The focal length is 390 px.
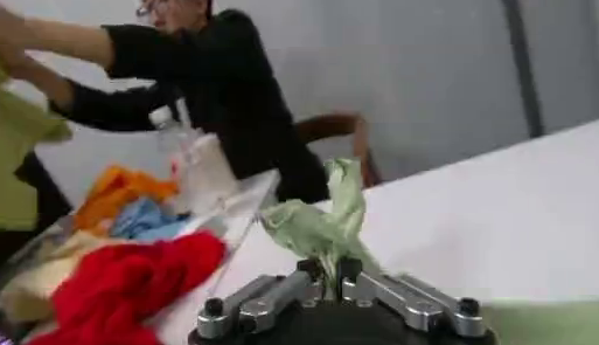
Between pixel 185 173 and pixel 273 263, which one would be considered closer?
pixel 273 263

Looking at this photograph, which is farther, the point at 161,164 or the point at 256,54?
the point at 161,164

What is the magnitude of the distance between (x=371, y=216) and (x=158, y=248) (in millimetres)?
297

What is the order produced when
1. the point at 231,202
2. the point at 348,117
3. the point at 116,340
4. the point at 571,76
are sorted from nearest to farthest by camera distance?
the point at 116,340, the point at 231,202, the point at 348,117, the point at 571,76

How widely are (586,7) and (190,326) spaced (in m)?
1.874

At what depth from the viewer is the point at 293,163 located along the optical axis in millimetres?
989

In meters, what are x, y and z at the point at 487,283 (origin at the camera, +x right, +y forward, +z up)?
(0.161, 0.325, -0.095)

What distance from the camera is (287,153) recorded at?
98.4 centimetres

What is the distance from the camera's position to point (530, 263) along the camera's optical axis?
1.075 feet

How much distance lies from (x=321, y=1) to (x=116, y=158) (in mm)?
1282

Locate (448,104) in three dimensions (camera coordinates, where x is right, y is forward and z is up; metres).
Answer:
(0.680, 1.737, 0.308)

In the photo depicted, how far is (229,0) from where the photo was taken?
172.7cm

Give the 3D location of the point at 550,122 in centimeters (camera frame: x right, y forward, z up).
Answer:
(112.1, 168.9, 22.4)

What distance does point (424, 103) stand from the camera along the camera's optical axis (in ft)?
5.745

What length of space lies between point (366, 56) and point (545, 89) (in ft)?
2.601

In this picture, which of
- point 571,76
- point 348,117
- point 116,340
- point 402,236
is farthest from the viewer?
point 571,76

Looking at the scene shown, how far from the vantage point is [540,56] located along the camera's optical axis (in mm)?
1607

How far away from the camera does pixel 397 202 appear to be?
0.526 meters

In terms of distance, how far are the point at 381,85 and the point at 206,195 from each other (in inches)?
49.19

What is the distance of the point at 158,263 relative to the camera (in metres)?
0.504

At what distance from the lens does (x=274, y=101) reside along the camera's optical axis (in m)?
0.966

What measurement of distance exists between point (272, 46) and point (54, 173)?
4.473ft

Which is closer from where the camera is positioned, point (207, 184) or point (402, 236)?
point (402, 236)
